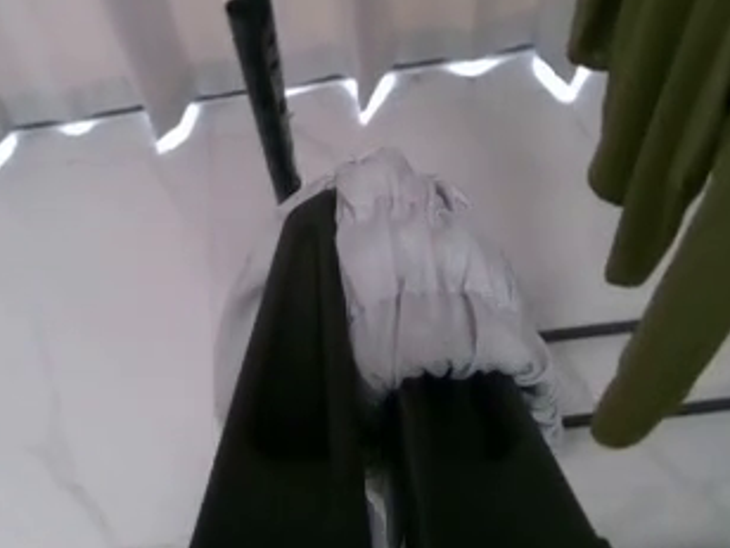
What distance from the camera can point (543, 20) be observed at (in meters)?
1.523

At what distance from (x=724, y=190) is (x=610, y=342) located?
28.50 inches

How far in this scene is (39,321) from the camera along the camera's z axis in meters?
1.294

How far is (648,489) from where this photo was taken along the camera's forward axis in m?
1.116

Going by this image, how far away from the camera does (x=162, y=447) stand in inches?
45.99

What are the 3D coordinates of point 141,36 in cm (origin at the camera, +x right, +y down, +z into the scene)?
(-41.2, -43.3, 136.5)

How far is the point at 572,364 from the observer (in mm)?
1213

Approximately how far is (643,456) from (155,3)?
42.77 inches

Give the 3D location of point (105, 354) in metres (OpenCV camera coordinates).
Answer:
(-0.435, 0.135, 1.255)

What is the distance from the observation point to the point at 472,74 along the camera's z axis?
159.6 cm

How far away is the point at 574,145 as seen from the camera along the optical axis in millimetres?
1486

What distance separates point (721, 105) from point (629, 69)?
0.568 ft

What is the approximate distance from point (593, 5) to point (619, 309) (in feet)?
1.918

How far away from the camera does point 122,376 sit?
4.044 feet

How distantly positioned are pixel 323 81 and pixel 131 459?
828mm

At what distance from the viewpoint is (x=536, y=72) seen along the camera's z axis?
1.590 meters

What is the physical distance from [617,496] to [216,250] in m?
0.741

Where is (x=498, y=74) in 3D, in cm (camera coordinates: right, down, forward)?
(26.5, -40.4, 159.6)
